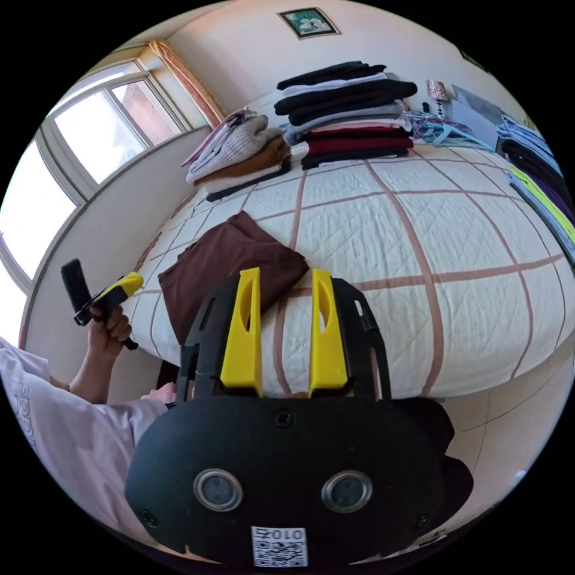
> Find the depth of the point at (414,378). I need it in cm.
13.4
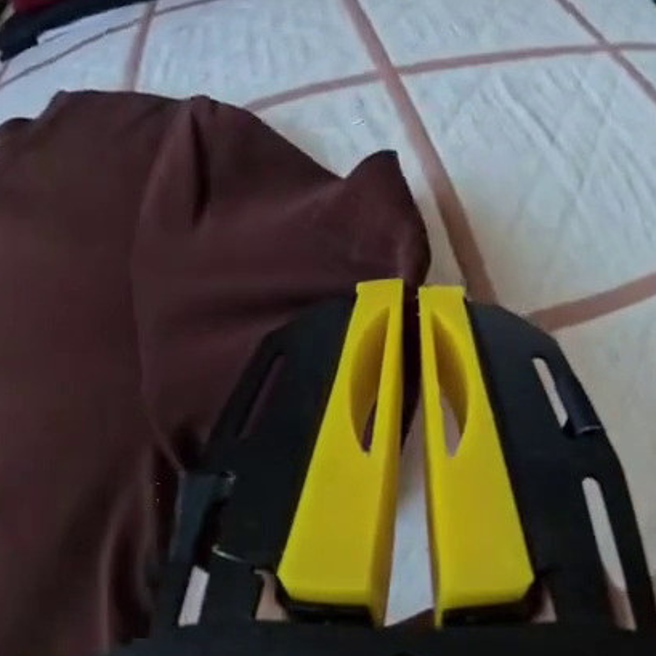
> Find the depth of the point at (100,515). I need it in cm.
19.5
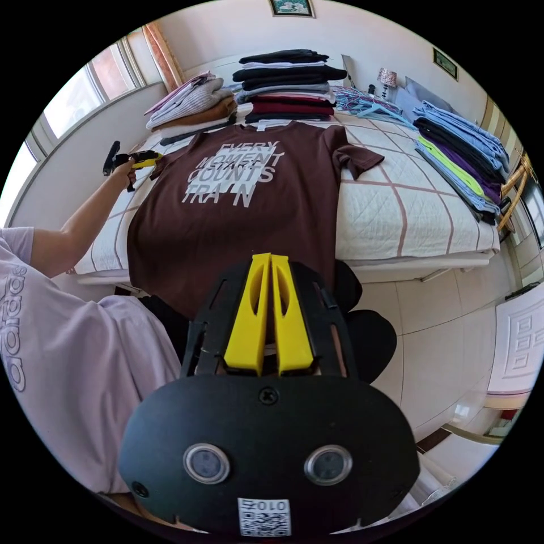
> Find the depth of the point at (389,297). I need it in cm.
74.9
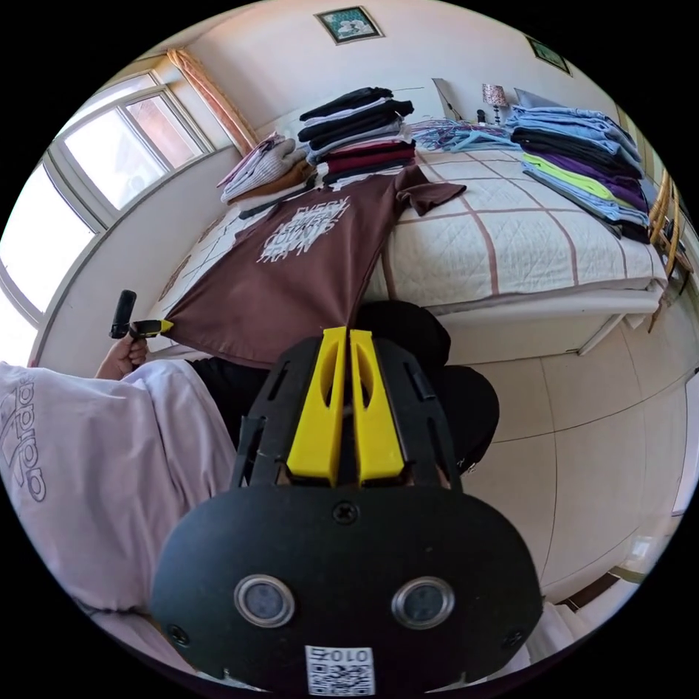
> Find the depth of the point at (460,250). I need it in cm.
29.5
